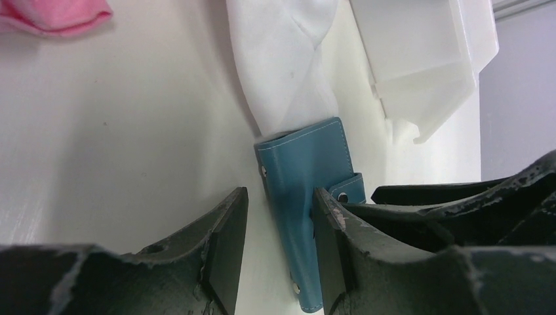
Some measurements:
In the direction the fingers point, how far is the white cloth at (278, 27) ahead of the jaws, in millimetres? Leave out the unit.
62

